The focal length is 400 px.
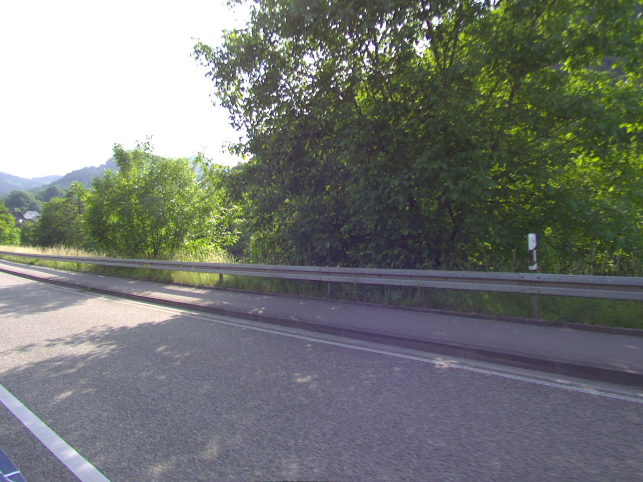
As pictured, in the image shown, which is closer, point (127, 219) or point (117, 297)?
point (117, 297)

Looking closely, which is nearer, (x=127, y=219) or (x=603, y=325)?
(x=603, y=325)

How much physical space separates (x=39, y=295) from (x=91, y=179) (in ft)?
19.0

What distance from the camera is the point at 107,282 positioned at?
14.5m

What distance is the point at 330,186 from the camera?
10258 mm

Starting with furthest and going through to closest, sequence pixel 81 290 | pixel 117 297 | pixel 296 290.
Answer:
pixel 81 290 → pixel 117 297 → pixel 296 290

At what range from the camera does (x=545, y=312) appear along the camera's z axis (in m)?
6.38

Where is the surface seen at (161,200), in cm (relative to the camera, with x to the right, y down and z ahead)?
(-677, -167, 1661)

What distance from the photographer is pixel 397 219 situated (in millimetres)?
8620

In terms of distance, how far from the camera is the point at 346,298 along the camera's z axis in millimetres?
8430

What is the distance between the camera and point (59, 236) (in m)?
73.9

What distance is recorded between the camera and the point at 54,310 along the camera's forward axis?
940 centimetres

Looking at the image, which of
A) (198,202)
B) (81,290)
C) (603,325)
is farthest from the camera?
(198,202)

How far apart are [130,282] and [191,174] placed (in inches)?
217

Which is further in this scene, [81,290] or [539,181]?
[81,290]

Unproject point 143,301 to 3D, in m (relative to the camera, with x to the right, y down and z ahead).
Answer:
(-4.90, 1.61, 10.74)

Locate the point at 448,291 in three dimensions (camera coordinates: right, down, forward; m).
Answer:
(2.32, 0.89, 7.50)

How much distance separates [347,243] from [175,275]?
6106 millimetres

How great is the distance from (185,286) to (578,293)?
9945mm

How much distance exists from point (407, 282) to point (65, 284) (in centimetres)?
1368

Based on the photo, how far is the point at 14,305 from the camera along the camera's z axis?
10090 millimetres

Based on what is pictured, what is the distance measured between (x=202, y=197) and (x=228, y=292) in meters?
8.78

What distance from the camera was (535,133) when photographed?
7843 mm
